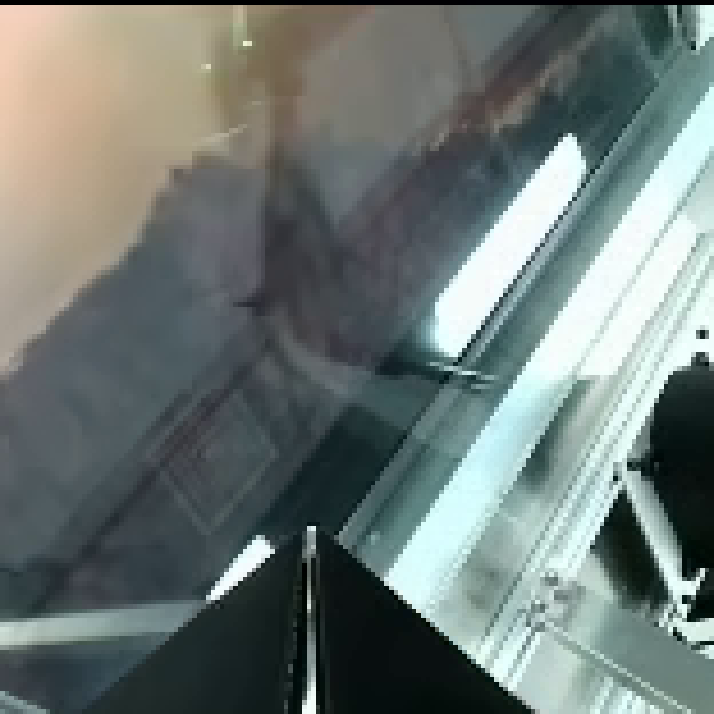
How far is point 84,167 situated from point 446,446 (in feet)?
0.872

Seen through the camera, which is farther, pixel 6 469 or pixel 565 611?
pixel 565 611

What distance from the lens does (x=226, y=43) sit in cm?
47.6

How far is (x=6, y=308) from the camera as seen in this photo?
15.70 inches

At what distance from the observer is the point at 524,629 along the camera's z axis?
612 mm

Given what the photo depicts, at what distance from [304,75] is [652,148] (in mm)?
336

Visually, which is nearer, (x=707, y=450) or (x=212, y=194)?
(x=212, y=194)

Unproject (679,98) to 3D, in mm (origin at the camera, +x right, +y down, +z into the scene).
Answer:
(227, -182, 795)

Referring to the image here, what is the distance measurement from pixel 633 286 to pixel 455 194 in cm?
19.0

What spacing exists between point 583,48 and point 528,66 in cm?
6.5

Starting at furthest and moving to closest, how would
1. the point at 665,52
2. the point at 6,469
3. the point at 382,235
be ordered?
1. the point at 665,52
2. the point at 382,235
3. the point at 6,469

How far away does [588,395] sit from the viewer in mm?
704

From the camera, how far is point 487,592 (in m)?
0.624

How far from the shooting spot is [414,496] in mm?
581

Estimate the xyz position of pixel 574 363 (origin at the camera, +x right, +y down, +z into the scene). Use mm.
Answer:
(131, 4, 672)

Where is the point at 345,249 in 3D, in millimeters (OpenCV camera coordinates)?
(-6, -52, 540)

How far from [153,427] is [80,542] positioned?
0.057 metres

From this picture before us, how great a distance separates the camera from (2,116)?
395 millimetres

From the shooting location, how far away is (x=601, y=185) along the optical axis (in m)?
0.730

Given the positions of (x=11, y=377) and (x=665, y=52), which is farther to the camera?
(x=665, y=52)

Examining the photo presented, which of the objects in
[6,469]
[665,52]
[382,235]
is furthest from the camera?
[665,52]

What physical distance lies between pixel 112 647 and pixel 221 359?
13.1 centimetres

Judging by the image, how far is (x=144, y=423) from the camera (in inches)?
17.69
